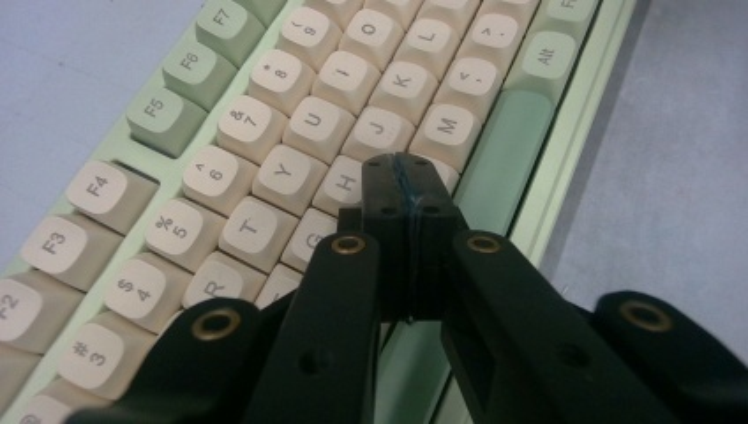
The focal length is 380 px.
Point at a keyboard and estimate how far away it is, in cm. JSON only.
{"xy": [265, 87], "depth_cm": 11.9}
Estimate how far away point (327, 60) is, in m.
0.12
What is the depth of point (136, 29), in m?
0.18
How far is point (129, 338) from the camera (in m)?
0.10
